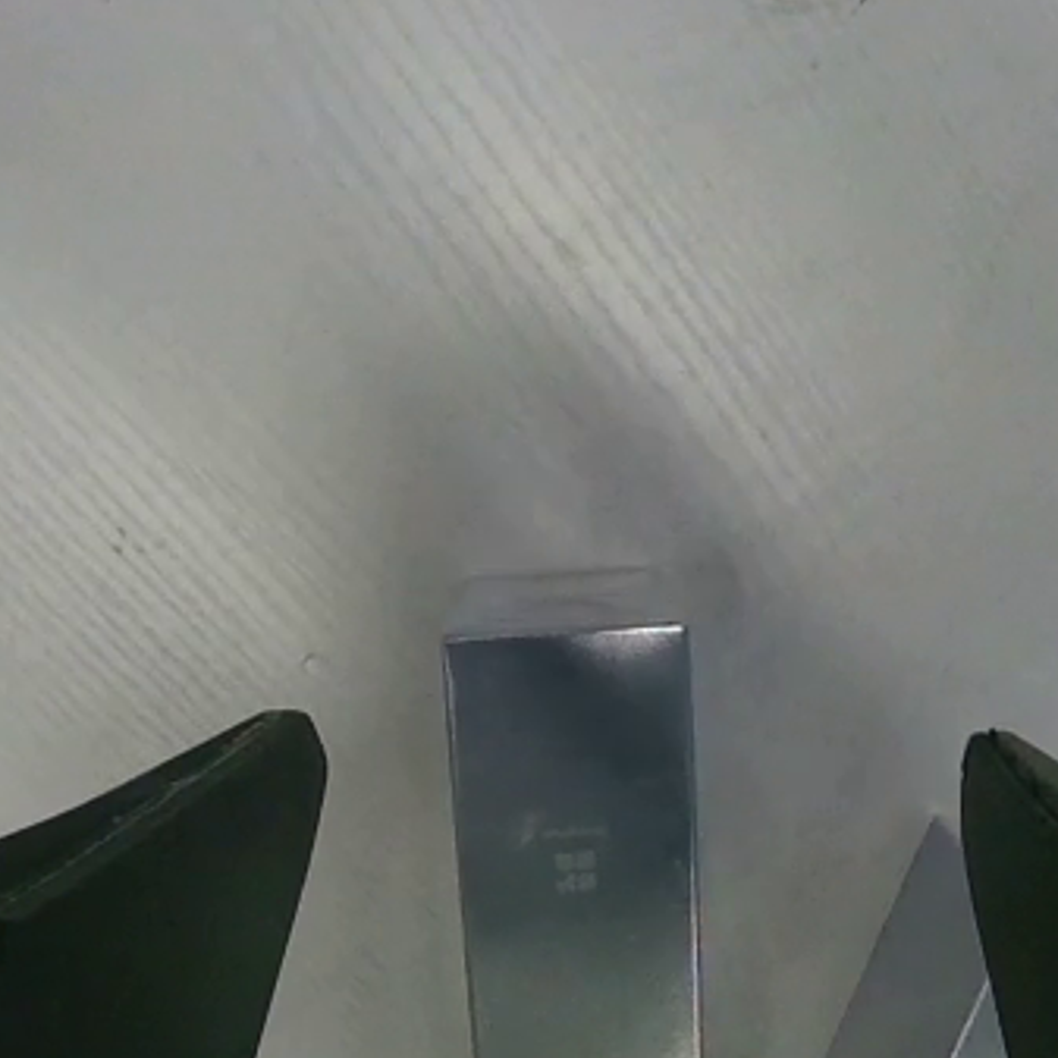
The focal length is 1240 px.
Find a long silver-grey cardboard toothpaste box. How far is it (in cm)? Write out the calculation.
Position in the image: (569, 667)
Endpoints: (469, 968), (695, 957)
Apparent size = sqrt((695 - 469)**2 + (968 - 957)**2) = 226 px
Real size ~ 3.6 cm
Distance = focal length * real size / apparent size = 1240 * 3.6 / 226 = 19.8 cm
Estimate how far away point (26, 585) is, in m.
0.215
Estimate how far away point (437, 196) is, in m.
0.211
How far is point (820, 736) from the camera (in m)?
0.241
